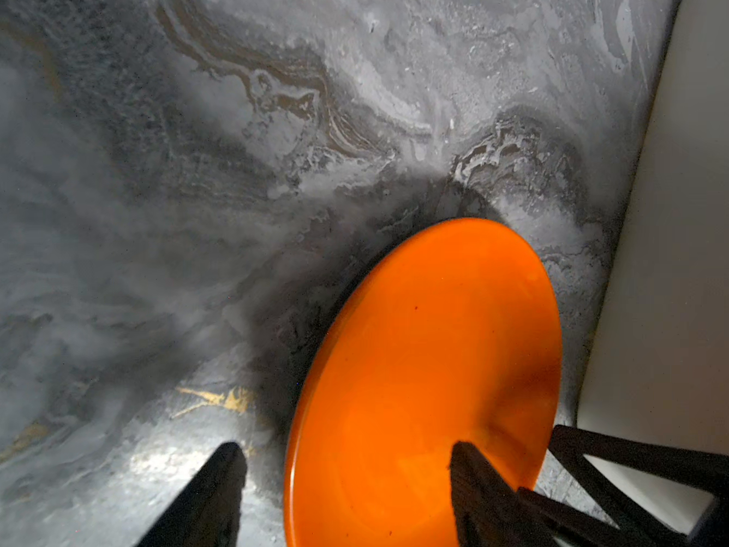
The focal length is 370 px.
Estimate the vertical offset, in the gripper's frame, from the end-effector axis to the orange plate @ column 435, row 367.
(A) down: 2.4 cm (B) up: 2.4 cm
(A) down: 2.4 cm
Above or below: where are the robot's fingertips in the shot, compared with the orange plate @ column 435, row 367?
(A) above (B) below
(B) below
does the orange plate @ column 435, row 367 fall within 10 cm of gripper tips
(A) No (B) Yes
(B) Yes
